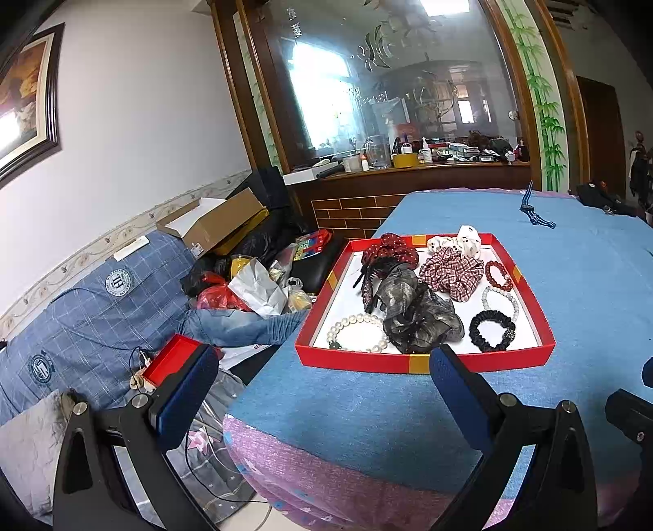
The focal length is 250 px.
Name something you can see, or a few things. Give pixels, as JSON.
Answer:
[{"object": "pearl bracelet", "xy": [358, 333]}]

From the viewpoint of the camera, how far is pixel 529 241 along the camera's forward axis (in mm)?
365

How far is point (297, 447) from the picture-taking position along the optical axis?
0.578 feet

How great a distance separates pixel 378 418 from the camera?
0.187 meters

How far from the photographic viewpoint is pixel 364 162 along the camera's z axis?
3.373 ft

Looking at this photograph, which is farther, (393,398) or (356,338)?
(356,338)

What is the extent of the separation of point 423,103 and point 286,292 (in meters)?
1.057

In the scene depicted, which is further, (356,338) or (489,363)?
(356,338)

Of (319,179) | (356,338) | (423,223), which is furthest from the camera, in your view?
(319,179)

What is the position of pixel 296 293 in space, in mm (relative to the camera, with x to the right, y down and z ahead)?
(-113, 82, 1007)

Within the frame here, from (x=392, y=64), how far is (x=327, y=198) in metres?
0.783

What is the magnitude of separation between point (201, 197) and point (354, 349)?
4.938 ft

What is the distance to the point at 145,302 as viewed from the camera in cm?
89.0

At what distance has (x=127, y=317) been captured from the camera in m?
0.811

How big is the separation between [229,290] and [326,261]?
0.445 meters

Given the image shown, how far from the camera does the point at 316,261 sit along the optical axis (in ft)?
3.679

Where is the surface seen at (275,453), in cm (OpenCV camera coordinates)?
(-4.2, 15.7, 17.5)

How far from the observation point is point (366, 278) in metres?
0.323
